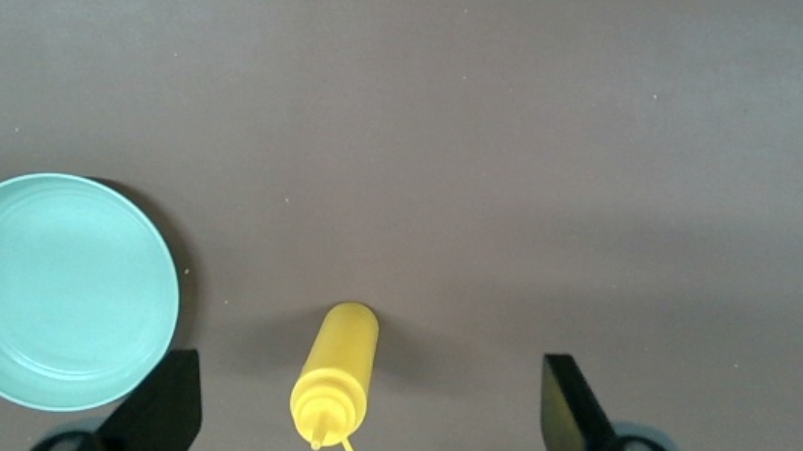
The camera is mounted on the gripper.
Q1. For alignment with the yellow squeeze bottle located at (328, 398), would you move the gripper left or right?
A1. Left

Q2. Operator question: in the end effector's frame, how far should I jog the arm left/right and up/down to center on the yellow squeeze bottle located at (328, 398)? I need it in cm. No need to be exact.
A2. 4 centimeters left and 11 centimeters down

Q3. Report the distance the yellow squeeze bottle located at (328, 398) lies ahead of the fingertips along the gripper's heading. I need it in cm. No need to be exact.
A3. About 17 centimeters

